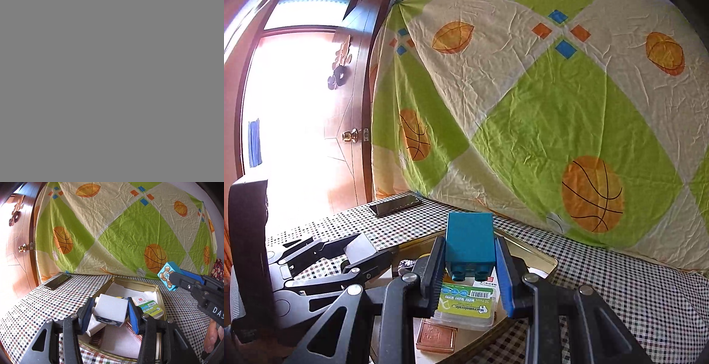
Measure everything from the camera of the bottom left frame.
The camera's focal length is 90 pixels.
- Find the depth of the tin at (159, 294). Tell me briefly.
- About 10.2 inches from the camera.
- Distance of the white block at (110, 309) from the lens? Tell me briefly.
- 3.8 inches from the camera.
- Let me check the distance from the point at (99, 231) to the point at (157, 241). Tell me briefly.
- That's roughly 11.6 inches.
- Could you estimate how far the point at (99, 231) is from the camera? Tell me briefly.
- I'd estimate 14.6 inches.
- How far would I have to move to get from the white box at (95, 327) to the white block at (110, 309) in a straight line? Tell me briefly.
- roughly 3.0 inches
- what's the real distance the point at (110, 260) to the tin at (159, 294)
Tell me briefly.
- Roughly 11.5 inches.
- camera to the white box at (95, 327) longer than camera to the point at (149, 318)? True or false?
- true
